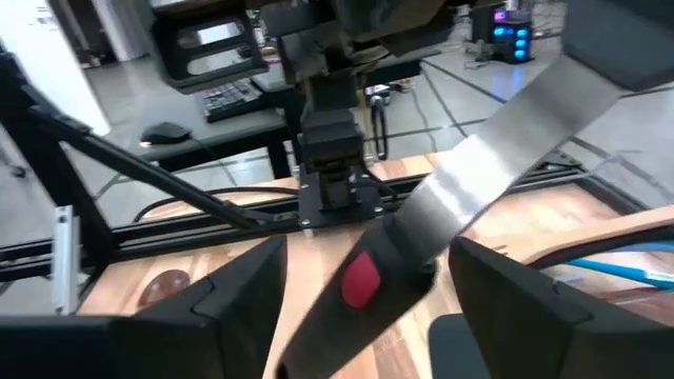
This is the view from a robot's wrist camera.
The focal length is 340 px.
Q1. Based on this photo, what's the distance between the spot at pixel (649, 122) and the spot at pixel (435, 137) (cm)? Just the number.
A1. 154.5

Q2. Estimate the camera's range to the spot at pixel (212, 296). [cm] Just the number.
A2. 6.7

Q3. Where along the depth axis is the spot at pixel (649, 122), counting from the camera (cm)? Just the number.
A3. 253.5

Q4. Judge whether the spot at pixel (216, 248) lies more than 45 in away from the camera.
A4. no

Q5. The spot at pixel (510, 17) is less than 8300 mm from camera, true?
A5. yes

